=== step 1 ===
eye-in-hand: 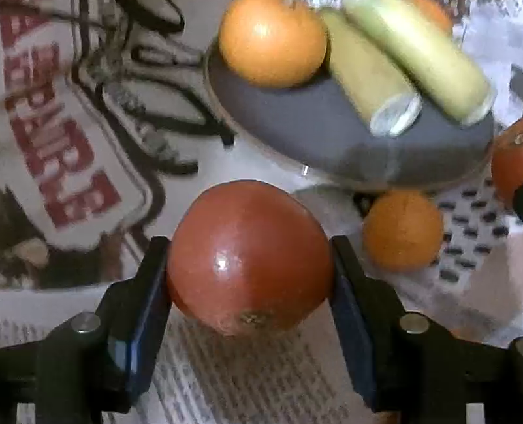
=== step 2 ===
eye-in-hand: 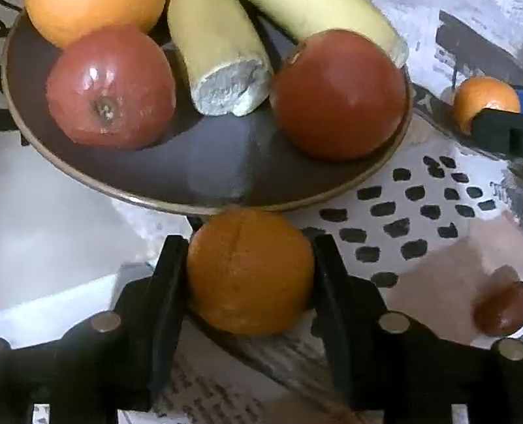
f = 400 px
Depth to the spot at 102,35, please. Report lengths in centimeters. Approximately 11.6 centimeters
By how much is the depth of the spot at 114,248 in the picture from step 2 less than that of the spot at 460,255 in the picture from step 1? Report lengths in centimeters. 5.7 centimeters
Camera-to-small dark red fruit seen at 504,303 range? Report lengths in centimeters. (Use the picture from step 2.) Approximately 12.9 centimeters
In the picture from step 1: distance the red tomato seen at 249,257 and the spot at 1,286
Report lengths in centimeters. Approximately 12.3 centimeters
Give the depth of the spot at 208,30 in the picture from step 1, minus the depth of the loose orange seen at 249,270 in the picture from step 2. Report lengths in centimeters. 20.3 centimeters
